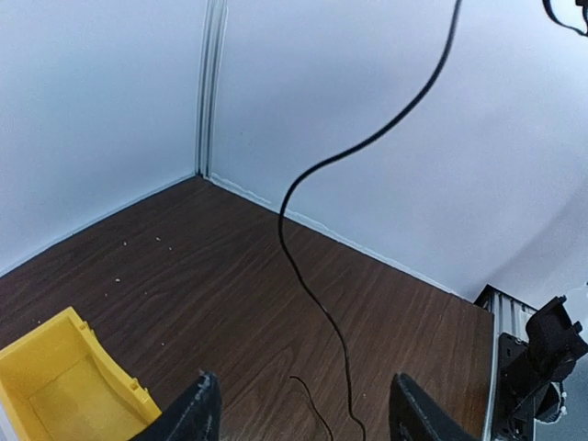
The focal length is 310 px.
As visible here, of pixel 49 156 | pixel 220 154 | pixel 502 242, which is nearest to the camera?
pixel 49 156

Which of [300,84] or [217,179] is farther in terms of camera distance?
[217,179]

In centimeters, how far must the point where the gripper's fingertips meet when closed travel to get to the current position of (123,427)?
27.7

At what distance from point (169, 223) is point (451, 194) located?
507 millimetres

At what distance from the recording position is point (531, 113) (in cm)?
37.0

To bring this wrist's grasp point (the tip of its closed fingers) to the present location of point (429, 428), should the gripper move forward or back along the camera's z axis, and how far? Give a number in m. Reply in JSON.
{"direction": "back", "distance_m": 0.034}

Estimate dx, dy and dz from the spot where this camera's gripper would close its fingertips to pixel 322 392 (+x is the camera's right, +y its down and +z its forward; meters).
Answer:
(0.023, 0.136, 0.232)

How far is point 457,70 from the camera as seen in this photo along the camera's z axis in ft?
1.314

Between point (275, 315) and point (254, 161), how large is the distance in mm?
383

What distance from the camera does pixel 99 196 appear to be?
50.9cm

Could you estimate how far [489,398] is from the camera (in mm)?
332

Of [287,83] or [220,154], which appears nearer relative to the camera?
[287,83]

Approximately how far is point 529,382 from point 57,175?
789mm

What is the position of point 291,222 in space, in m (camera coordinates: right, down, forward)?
(-0.020, -0.014, 0.604)

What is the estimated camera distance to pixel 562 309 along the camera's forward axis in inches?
10.94

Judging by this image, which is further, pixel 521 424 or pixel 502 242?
pixel 502 242

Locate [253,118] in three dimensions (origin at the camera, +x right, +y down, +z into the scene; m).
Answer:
(-0.104, -0.238, 0.625)

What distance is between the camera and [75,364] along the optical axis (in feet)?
0.891

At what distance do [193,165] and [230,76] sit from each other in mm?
239

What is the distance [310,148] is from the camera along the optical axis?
0.592 meters

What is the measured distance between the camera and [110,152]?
1.632 feet

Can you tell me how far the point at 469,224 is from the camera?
501mm

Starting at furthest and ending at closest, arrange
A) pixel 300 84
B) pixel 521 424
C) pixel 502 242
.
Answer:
pixel 300 84 > pixel 502 242 > pixel 521 424

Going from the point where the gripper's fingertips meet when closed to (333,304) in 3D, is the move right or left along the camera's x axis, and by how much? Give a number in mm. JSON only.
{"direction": "right", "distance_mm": 46}

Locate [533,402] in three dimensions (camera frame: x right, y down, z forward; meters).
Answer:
(0.340, 0.254, 0.317)

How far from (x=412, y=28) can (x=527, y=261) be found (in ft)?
1.496

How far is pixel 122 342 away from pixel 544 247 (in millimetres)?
680
